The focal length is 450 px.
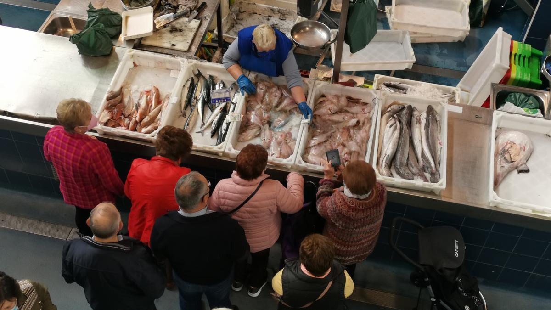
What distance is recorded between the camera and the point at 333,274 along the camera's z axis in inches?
105

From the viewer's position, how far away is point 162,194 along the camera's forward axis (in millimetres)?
3188

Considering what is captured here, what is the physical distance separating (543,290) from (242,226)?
293cm

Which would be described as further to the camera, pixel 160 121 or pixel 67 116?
pixel 160 121

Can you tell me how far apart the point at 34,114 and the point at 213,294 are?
2273 millimetres

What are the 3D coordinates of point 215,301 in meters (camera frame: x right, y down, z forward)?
(-0.45, 1.08, 3.35)

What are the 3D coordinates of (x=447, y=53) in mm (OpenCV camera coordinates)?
(2460, -1448, 6477)

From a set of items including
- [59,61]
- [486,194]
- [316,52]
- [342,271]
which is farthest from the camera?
[316,52]

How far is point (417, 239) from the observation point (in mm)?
4004

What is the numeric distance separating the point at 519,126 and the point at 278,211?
2.30m

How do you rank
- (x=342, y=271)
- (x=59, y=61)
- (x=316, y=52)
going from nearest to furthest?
1. (x=342, y=271)
2. (x=59, y=61)
3. (x=316, y=52)

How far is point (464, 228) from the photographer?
3754mm

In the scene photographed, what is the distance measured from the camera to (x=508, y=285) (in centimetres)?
417

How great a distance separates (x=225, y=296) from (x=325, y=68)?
2.81 metres

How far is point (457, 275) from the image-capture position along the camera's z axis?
3248mm

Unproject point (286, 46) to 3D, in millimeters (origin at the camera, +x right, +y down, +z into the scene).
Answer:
(95, -918, 3846)

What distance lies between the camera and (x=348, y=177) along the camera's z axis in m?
2.82

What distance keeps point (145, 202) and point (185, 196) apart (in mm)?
726

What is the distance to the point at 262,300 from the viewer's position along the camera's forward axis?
13.0ft

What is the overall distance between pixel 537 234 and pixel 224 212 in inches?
101

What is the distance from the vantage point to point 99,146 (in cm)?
335

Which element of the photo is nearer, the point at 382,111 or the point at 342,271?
the point at 342,271
